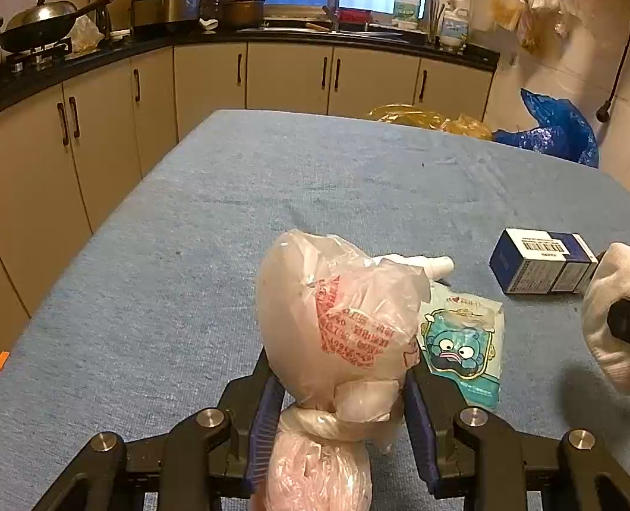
whats closer to the camera the blue cloth-covered table at column 202, row 274 or the surface at column 193, row 192
Reply in plain English. That's the blue cloth-covered table at column 202, row 274.
how about the surface at column 346, row 52, is it farther than 90 cm from the camera
Answer yes or no. yes
Tell me the distance from the camera to the surface at column 118, row 151. Reply in plain English. Roughly 115.5 cm.
Work out how far the surface at column 391, row 28 is from the camera's viewpoint. Reply in plain English. 168.3 cm.
Length of the straight line joining the blue cloth-covered table at column 202, row 274 and the surface at column 558, row 343? Reply in plain English. I'd say 23.8 cm.
Length of the straight line joining the surface at column 391, row 28 and the surface at column 393, row 60? Reply in plain English. approx 55.0 cm
Depth to the surface at column 561, row 115, please. Reply in plain English. It's 74.3 cm away.
